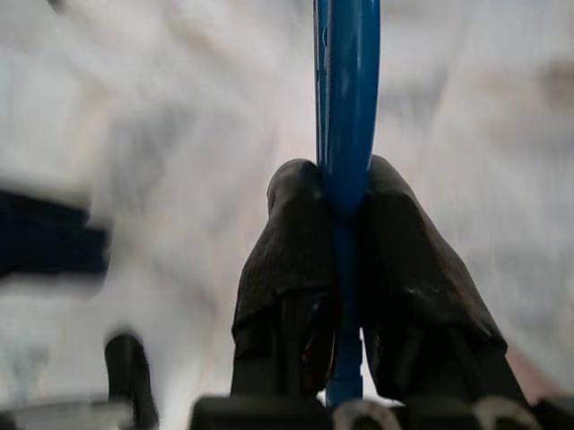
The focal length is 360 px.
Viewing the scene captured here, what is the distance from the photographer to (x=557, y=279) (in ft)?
2.138

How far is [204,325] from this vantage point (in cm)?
65.0

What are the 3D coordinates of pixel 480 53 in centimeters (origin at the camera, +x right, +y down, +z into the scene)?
(42.8, -34.6, 80.7)

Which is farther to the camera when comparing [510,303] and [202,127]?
[202,127]

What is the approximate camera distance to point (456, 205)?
69.6 centimetres

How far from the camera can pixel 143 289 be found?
2.214ft

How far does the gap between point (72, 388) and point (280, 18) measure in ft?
2.826

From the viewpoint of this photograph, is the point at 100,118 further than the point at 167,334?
Yes

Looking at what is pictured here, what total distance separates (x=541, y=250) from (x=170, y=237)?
2.284ft

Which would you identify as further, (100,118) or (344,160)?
(100,118)

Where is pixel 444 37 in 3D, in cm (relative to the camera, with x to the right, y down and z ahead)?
(35.0, -38.4, 81.2)

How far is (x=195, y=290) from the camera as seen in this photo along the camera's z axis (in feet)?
2.190

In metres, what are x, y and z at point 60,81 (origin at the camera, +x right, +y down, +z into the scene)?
(-0.523, -0.289, 0.826)

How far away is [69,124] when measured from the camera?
800 millimetres

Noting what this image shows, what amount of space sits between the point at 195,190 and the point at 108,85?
340mm

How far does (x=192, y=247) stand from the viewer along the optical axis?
2.262ft

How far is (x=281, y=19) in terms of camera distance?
32.44 inches

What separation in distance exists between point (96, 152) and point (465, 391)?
0.845m

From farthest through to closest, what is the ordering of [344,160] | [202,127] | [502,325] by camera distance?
[202,127], [502,325], [344,160]

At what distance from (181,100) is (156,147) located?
117mm

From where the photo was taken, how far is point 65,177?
0.766 metres

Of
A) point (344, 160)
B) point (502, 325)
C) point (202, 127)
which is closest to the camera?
point (344, 160)

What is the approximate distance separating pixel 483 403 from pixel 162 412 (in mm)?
687
